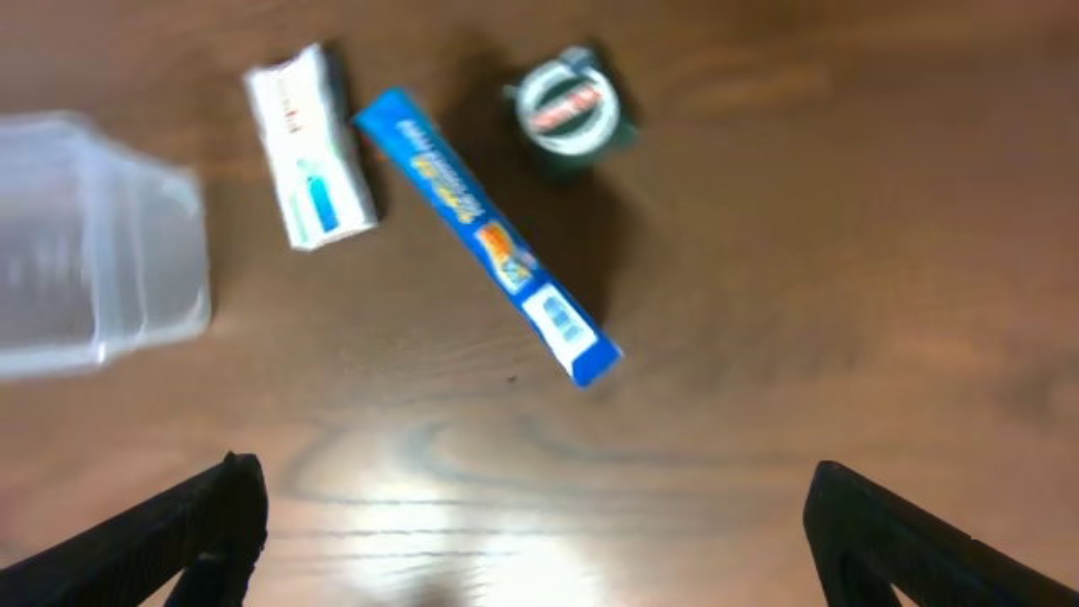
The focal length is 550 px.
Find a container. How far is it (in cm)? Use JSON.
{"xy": [103, 228], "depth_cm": 28.6}
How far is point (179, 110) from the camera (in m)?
0.379
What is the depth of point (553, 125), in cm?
32.9
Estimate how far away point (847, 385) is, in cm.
34.5
